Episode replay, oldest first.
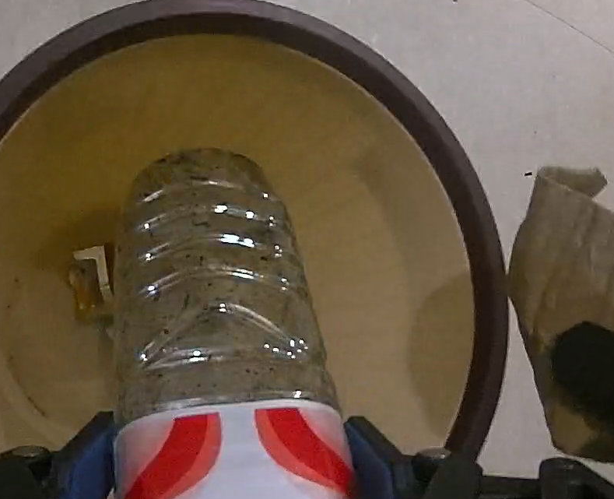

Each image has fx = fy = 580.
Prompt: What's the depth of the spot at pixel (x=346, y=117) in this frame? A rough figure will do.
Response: 28 cm

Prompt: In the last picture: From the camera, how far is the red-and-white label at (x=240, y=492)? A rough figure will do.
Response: 10 cm

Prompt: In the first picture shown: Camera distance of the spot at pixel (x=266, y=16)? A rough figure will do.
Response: 22 cm

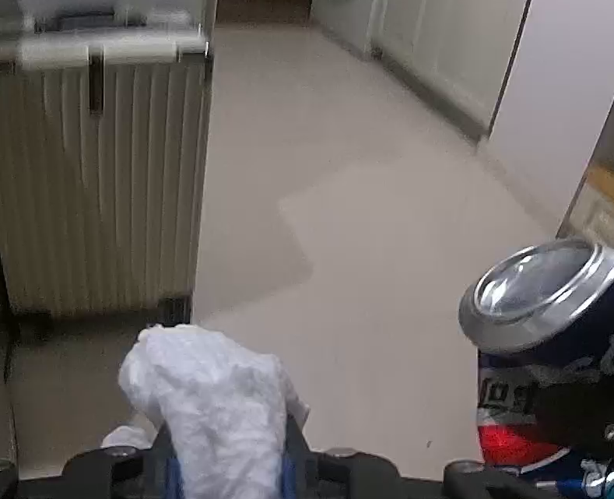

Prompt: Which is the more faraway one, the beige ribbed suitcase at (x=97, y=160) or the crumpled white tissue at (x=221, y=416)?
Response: the beige ribbed suitcase

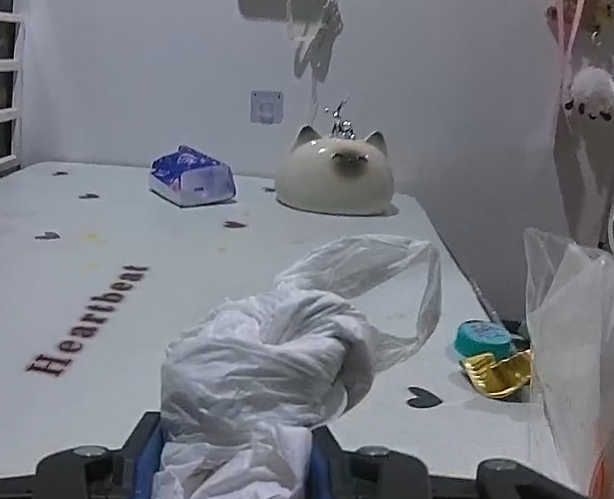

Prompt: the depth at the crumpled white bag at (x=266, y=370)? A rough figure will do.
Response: 14 cm

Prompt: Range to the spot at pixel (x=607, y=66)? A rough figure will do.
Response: 94 cm

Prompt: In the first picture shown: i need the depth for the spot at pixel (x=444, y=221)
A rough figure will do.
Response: 28 cm

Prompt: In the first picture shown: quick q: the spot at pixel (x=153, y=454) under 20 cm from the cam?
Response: yes

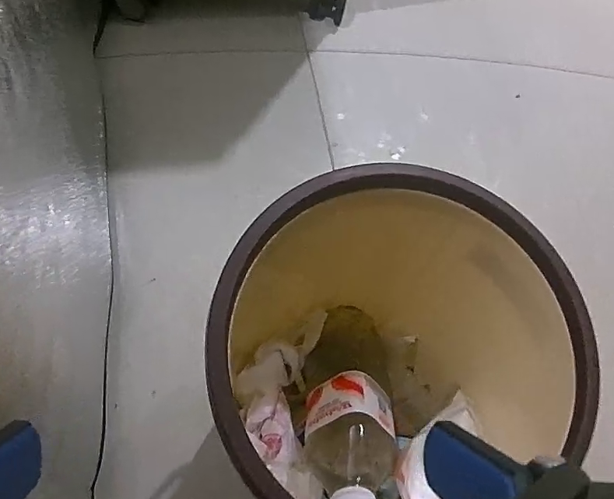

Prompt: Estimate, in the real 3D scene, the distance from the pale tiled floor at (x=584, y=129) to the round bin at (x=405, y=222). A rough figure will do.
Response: 56 cm

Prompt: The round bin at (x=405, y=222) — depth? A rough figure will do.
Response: 41 cm

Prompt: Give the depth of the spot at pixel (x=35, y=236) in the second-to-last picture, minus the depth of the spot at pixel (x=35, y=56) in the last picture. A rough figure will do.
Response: 28 cm

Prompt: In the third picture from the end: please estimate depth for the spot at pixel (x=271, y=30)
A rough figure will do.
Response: 278 cm

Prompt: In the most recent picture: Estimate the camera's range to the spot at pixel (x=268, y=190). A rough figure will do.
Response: 66 cm

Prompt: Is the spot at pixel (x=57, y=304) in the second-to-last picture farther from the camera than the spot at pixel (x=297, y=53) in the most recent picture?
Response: no

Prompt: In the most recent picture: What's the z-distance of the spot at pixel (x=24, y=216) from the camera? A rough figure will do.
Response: 30 cm

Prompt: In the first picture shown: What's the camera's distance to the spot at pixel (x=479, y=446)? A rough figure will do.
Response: 25 cm

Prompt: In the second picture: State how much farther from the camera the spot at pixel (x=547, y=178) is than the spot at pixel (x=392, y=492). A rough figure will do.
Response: 155 cm

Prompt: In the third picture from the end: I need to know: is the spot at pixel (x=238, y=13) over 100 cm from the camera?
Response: yes

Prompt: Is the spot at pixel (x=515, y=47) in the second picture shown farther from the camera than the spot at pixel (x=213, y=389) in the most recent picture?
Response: yes

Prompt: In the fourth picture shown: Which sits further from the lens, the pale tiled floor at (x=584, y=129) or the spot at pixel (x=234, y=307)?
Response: the pale tiled floor at (x=584, y=129)

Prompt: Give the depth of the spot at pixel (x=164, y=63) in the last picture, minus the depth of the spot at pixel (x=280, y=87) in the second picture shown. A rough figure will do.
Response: -141 cm

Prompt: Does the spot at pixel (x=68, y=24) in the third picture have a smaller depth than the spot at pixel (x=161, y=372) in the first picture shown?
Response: no

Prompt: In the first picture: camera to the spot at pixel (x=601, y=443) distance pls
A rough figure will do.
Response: 13 cm

